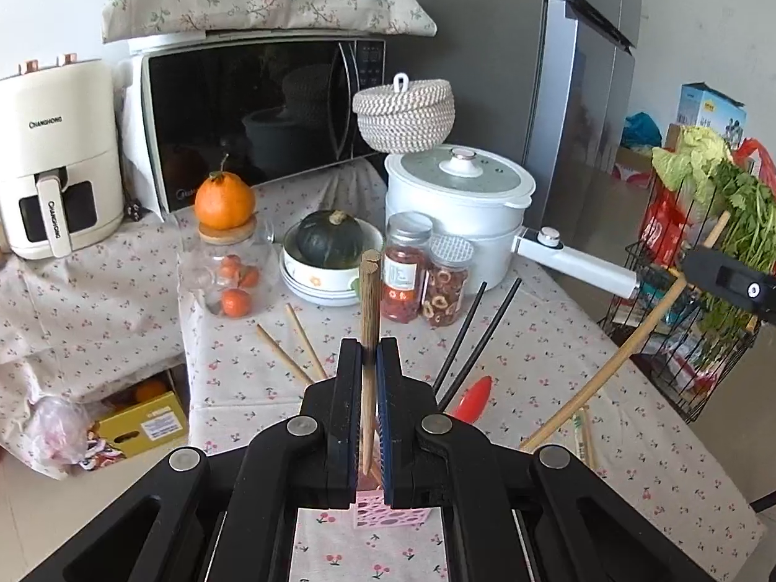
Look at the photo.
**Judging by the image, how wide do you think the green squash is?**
10.0 centimeters

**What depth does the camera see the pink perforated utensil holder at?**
26.5 centimeters

